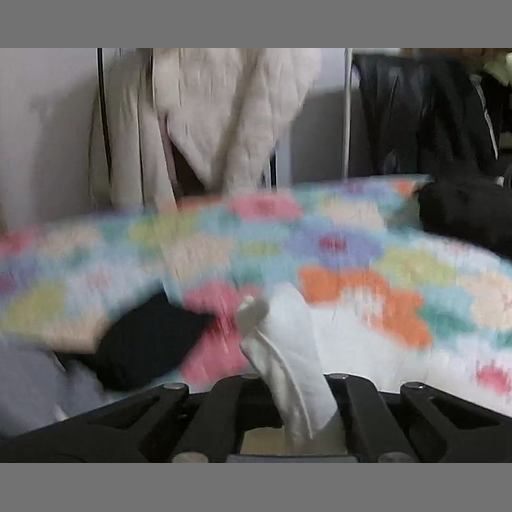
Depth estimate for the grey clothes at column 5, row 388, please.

Around 19.4 cm

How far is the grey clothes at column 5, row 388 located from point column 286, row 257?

Around 41.6 cm

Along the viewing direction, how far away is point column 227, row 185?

Around 93.7 cm

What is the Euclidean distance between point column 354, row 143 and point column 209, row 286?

Around 89.9 cm

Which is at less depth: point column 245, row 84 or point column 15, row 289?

Point column 15, row 289

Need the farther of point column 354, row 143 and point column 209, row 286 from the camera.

Point column 354, row 143

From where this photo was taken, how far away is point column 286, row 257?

Around 52.8 cm

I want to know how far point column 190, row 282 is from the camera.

Around 48.2 cm

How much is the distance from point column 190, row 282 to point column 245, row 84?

Around 63.2 cm

